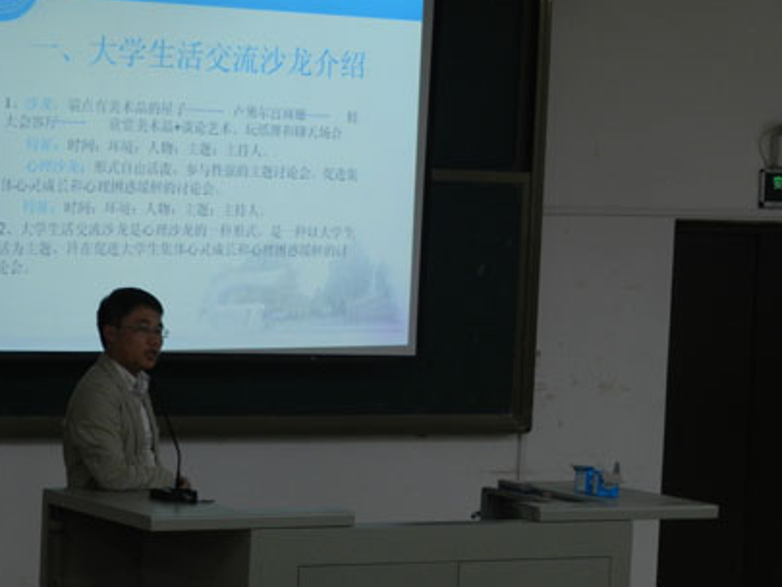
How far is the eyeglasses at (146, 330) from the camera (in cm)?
970.0
